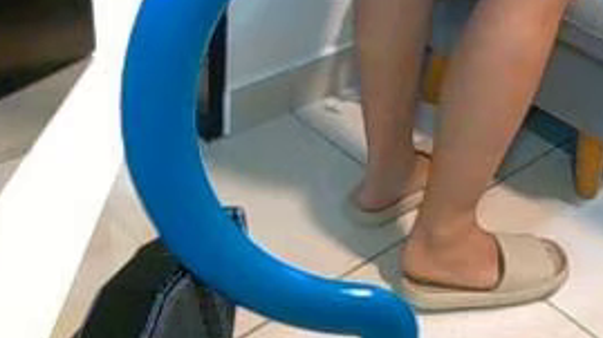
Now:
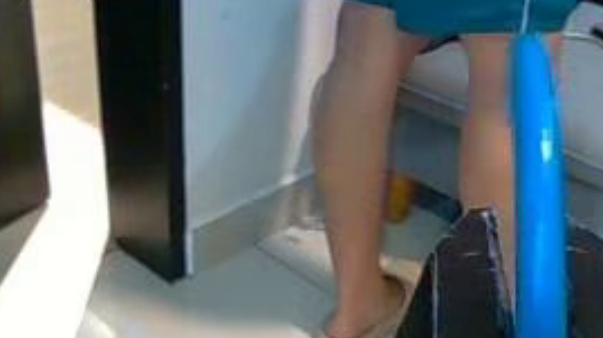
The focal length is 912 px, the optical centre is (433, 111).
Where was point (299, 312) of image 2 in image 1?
[331, 180]
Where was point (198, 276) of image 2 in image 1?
[234, 137]
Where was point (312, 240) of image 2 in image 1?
[348, 112]
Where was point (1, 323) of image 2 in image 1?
[44, 164]
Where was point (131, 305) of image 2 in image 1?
hidden
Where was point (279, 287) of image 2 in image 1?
[312, 154]
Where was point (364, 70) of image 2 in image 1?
out of view
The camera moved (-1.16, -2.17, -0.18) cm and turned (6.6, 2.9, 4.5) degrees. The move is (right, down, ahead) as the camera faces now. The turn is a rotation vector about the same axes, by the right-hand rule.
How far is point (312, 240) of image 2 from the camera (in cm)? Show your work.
Same point in image 1: (348, 112)
Lens distortion: small
Without the rotation = (348, 112) rotated by (-6.6, -2.9, -4.5) degrees = (305, 226)
Disparity in y = 226 - 240 = -14 px
Pixels from centre = 226 - 111 = 115 px
Depth = (focal length · move down - pixels from centre · move ahead) / disparity = (912 · (-2.17) - 115 · (-0.18)) / (-14) = (-1979.04 - (-20.7)) / (-14) = -1958.34 / (-14) = 139.9 cm
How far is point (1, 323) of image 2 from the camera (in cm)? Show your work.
Same point in image 1: (44, 164)
Lens distortion: small
Without the rotation = (44, 164) rotated by (-6.6, -2.9, -4.5) degrees = (-9, 307)
Disparity in y = 307 - 323 = -16 px
Pixels from centre = 307 - 111 = 196 px
Depth = (focal length · move down - pixels from centre · move ahead) / disparity = (912 · (-2.17) - 196 · (-0.18)) / (-16) = (-1979.04 - (-35.28)) / (-16) = -1943.76 / (-16) = 121.5 cm
